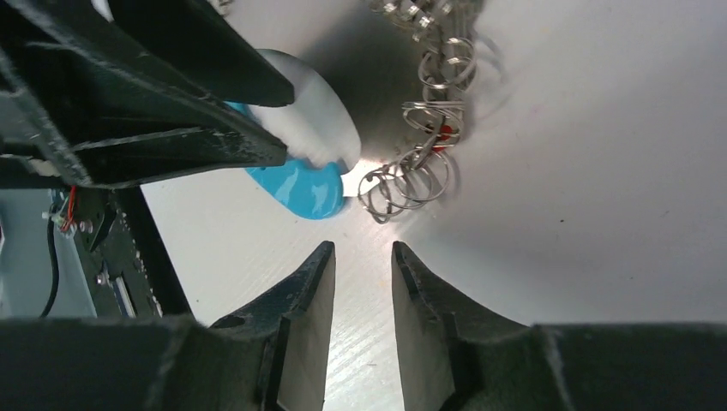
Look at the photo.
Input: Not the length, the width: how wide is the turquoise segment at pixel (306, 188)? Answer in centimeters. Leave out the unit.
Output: 2.8
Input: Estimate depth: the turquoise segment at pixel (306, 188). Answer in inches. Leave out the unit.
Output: 7.5
